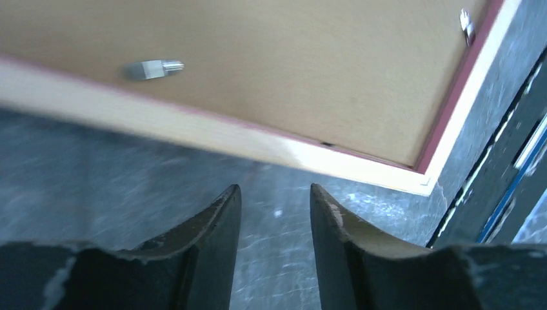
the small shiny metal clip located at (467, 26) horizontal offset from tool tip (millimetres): right: 127
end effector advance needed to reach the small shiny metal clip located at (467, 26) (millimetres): 99
